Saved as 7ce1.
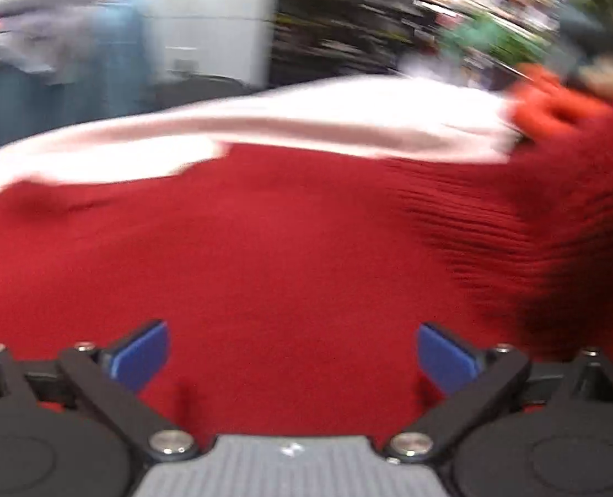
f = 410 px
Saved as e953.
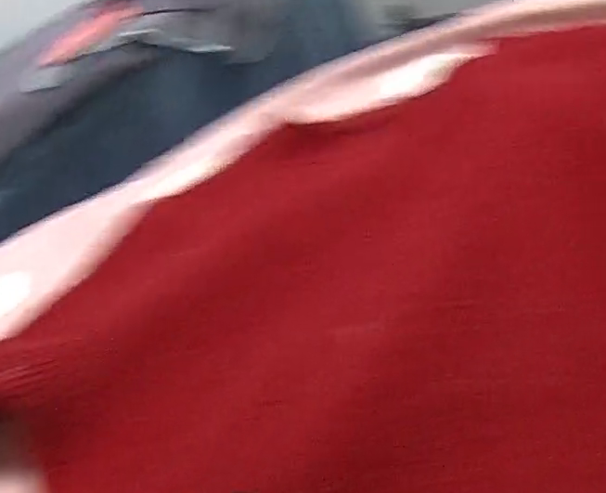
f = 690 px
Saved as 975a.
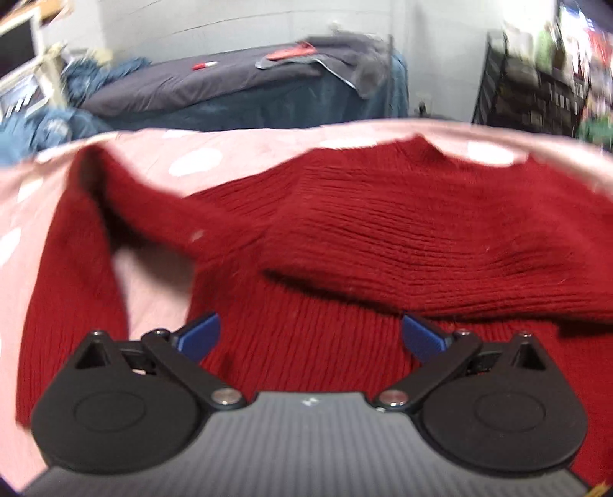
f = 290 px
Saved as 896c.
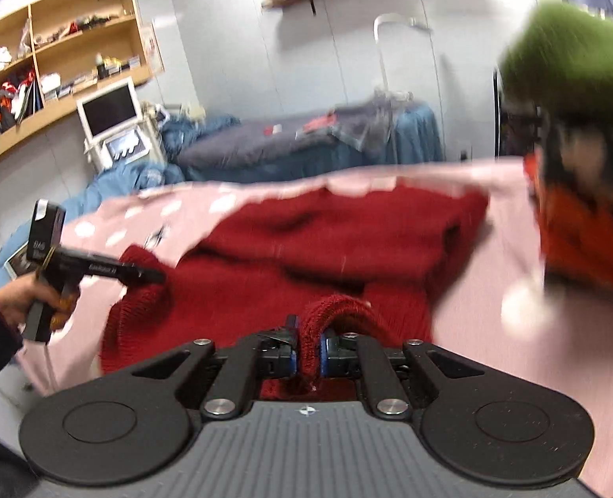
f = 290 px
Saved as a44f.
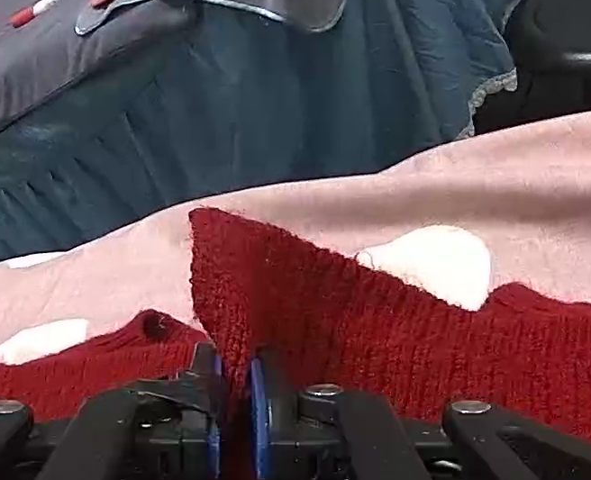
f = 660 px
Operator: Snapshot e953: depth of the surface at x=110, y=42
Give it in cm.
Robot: about 94.5 centimeters
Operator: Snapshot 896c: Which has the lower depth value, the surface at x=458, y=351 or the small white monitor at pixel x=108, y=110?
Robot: the surface at x=458, y=351
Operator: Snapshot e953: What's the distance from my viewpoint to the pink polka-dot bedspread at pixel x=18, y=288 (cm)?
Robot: about 53.5 centimeters
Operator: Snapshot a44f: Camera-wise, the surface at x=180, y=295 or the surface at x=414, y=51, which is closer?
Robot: the surface at x=180, y=295
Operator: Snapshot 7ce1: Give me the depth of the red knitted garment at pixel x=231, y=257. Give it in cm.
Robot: about 20.2 centimeters
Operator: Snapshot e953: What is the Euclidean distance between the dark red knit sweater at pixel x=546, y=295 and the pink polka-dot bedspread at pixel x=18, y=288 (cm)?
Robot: about 42.0 centimeters
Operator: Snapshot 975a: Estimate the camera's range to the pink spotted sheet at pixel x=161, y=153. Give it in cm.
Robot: about 37.4 centimeters
